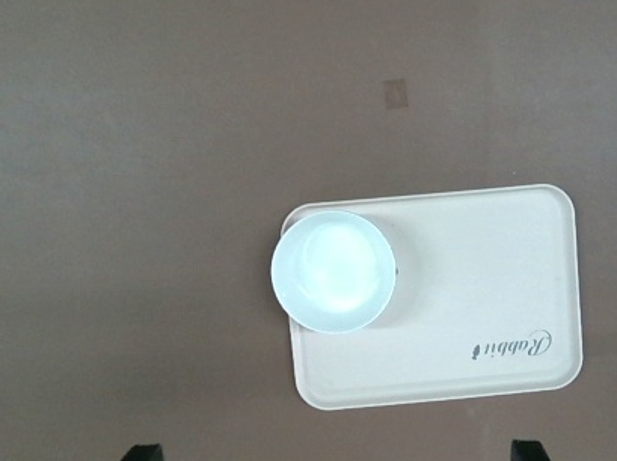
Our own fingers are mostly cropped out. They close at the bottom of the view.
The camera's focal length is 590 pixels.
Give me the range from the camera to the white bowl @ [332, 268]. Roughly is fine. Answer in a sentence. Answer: The camera is 23 inches from the white bowl.
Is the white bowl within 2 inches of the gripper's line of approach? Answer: yes
